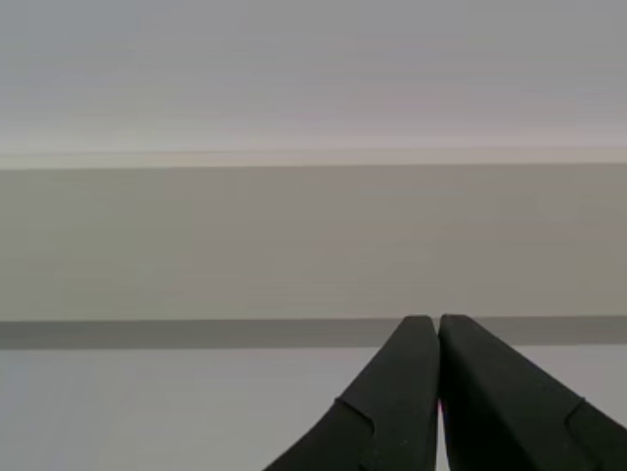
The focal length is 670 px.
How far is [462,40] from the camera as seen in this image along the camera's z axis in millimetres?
393

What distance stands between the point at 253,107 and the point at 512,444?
0.372 metres

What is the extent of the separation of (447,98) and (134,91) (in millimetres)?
193

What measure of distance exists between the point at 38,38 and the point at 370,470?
1.376 feet

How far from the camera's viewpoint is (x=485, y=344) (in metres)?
0.089

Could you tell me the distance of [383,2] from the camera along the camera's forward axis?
15.35 inches

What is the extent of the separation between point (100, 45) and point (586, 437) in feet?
1.331

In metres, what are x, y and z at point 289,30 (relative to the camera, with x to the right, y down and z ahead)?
(-0.014, -0.122, 0.400)

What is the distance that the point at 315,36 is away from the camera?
40.0cm

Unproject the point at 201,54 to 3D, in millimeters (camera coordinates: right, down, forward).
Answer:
(-67, -110, 410)

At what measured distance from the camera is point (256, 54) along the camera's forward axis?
407 mm

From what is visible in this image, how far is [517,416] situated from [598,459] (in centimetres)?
1.0

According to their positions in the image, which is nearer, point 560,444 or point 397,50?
point 560,444

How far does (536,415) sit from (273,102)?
0.365m

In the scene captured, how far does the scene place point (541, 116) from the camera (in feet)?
1.325

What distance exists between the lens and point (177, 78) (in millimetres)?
416

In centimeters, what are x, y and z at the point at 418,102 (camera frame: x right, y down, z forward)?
(6.4, -8.2, 40.8)

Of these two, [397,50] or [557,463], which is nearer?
[557,463]

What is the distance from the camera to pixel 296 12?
0.396m

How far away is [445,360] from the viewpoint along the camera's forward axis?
0.088 meters
